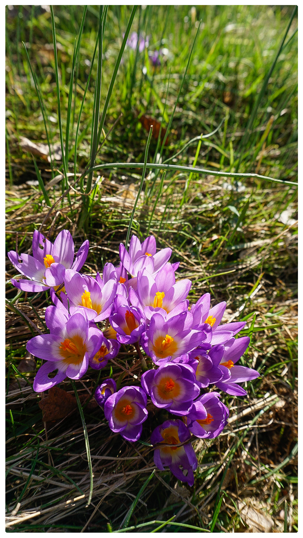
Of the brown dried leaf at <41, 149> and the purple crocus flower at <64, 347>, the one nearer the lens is the purple crocus flower.
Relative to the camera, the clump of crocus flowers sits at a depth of 284 millimeters.
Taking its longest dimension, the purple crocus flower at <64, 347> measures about 56 millimeters.
